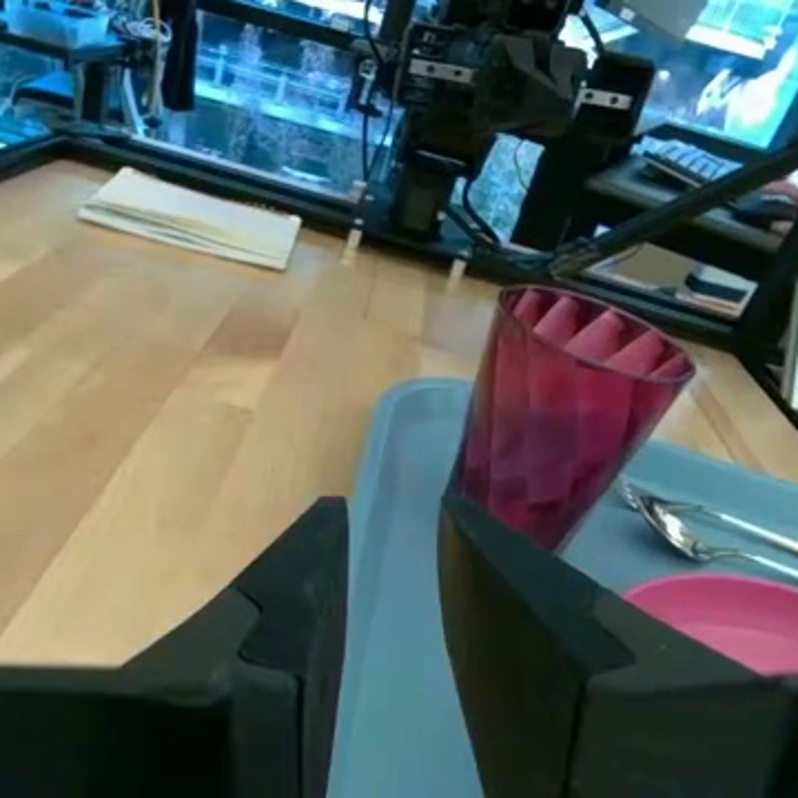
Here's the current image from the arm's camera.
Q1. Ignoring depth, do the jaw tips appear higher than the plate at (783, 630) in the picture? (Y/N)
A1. Y

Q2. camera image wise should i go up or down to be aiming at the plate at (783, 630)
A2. down

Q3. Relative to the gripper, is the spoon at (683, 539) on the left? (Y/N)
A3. N

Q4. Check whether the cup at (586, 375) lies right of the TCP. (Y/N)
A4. Y

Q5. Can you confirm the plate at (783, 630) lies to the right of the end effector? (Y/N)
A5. Y

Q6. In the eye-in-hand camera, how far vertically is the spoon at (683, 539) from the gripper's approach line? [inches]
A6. down 5.8

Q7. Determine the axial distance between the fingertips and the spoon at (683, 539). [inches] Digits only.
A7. 9.8

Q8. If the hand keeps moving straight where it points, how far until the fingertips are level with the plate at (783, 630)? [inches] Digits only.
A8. 6.9

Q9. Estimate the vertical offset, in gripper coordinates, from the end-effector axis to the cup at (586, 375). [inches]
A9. down 1.3

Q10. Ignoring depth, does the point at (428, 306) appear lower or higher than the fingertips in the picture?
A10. higher

